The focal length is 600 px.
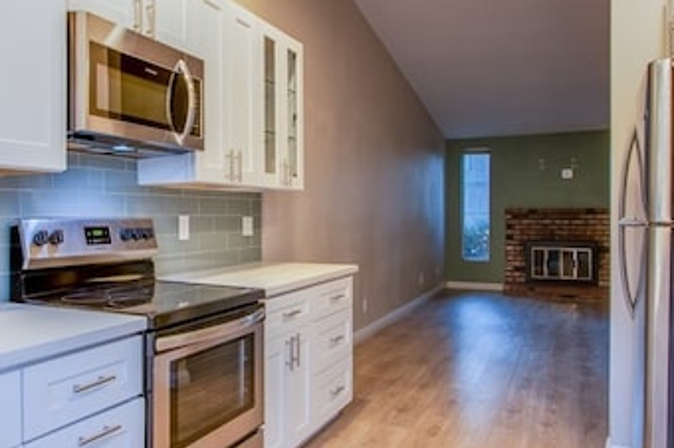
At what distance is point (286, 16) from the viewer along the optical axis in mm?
4254

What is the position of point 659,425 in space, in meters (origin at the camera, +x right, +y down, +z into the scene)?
(1.06, 0.67, 2.26)

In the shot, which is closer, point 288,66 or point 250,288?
point 250,288

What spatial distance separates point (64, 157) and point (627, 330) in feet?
8.84

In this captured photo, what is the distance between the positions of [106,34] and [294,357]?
1686mm

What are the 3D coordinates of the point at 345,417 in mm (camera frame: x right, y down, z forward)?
(32, 1135, 3635)

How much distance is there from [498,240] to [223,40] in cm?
768

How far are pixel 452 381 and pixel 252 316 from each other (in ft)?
8.44

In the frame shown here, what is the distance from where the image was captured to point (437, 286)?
9.30 meters

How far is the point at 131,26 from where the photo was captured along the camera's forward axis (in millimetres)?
2157

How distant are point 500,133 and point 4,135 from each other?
344 inches

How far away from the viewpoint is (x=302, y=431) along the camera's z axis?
9.81ft

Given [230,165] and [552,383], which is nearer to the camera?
[230,165]

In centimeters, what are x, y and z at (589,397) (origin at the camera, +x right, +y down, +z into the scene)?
(158, 111, 424)

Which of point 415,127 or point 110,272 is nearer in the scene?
point 110,272

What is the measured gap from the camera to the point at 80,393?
1.52 m

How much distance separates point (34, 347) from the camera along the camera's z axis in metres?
1.37

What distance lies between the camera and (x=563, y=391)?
14.3 ft

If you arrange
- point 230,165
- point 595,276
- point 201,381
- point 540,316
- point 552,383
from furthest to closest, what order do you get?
point 595,276, point 540,316, point 552,383, point 230,165, point 201,381

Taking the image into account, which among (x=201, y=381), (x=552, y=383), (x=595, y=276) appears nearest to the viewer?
(x=201, y=381)

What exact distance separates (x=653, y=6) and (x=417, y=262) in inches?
203

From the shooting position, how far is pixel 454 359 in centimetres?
513

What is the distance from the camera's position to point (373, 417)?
3662 mm
